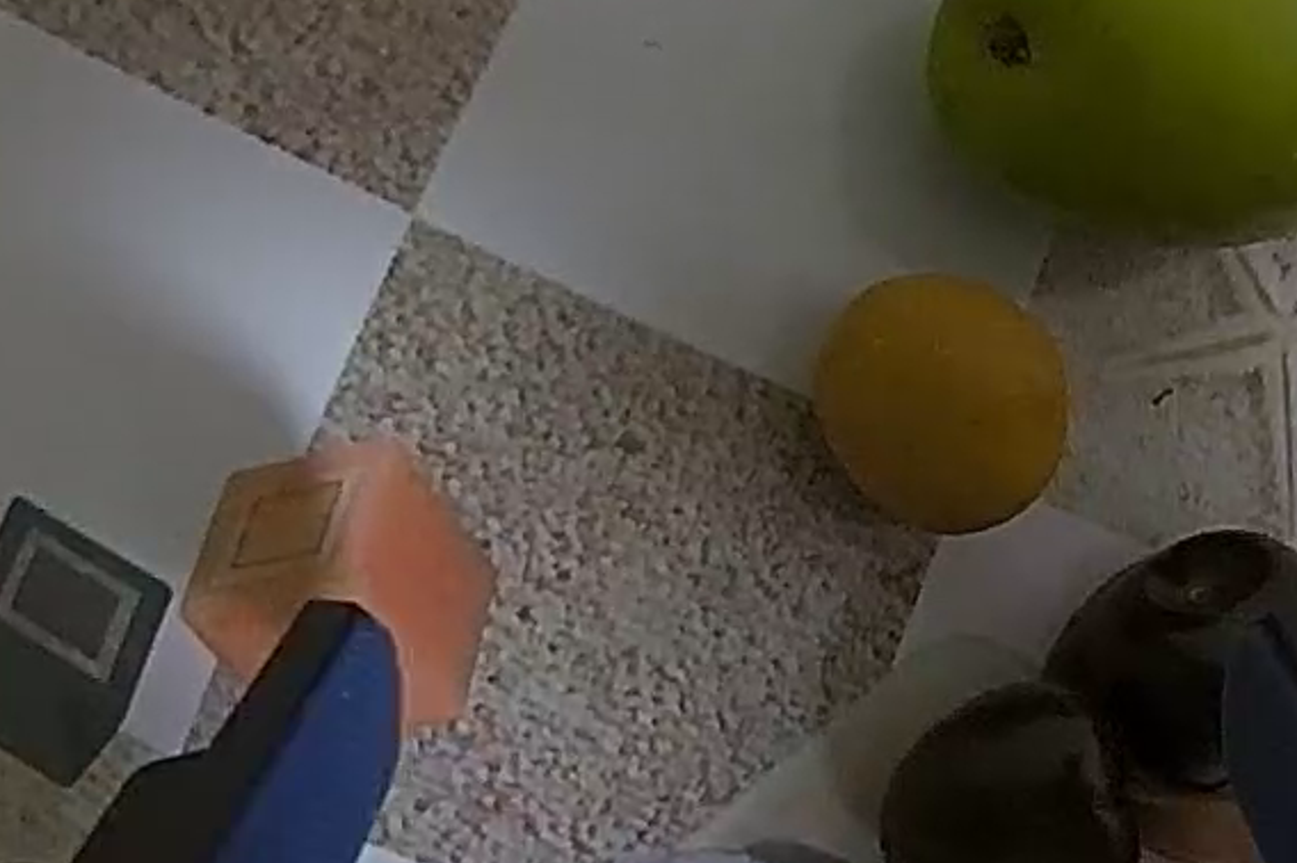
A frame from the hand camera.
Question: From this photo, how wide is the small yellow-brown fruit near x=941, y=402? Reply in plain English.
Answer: Probably around 0.026 metres.

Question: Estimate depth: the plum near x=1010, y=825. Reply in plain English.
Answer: Approximately 0.131 metres.

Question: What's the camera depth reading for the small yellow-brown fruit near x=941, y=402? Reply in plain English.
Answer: Roughly 0.134 metres from the viewpoint.

